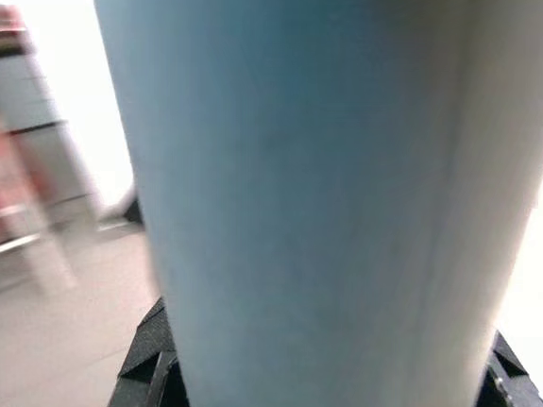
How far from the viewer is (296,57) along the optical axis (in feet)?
0.138

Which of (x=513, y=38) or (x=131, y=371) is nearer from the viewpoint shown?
(x=513, y=38)

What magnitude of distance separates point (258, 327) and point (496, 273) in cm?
3.7

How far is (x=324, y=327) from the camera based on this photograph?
2.17 inches

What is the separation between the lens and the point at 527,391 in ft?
0.215

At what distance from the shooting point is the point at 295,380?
61 millimetres

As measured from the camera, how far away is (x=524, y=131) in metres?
0.048

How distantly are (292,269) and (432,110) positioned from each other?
0.086 ft

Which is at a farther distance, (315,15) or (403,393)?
(403,393)

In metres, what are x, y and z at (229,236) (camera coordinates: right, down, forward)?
(-0.006, 0.004, 0.050)

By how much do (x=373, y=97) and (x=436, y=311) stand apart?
3.2 cm

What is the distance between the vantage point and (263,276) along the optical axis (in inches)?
2.04

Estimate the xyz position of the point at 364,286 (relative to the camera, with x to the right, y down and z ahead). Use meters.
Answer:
(0.013, 0.011, 0.052)

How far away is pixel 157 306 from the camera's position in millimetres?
80

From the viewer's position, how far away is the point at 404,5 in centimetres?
4.0

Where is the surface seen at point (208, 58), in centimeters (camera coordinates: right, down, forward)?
(-0.7, -1.7, 4.3)

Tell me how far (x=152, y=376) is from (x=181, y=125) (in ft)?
0.152

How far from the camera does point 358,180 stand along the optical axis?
0.152ft
